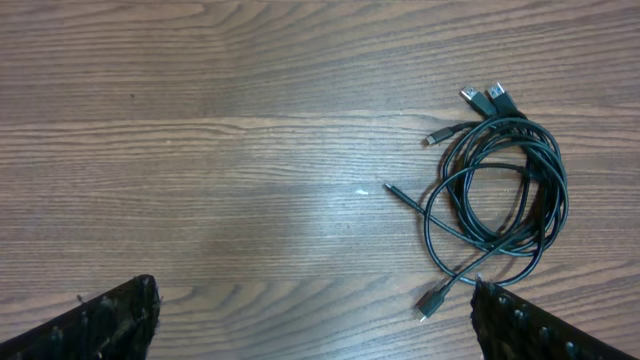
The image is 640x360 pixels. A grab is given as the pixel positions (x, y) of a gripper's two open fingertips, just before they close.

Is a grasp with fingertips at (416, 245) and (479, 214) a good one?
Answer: Yes

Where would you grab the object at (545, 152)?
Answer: [[496, 194], [555, 256]]

